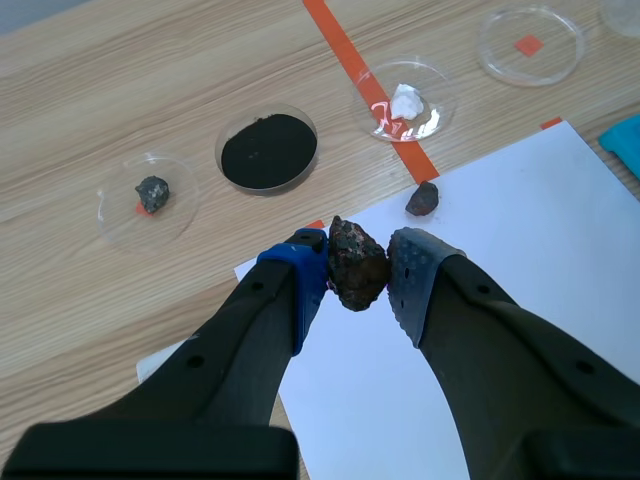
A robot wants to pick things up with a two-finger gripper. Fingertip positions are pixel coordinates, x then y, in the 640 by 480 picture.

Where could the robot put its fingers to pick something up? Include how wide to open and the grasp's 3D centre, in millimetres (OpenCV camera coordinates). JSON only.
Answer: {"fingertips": [[284, 126], [302, 105]], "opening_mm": 27, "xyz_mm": [-27, -118, 352]}

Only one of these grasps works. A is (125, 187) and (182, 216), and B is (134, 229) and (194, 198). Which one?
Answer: A

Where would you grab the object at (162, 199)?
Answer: [[127, 208], [186, 179]]

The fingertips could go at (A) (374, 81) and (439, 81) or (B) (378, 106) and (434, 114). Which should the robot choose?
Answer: B

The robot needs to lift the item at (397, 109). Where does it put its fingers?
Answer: [[372, 107], [440, 107]]

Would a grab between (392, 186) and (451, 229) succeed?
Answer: Yes

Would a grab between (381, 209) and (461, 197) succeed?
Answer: Yes

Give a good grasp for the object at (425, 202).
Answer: [[403, 190], [446, 218]]

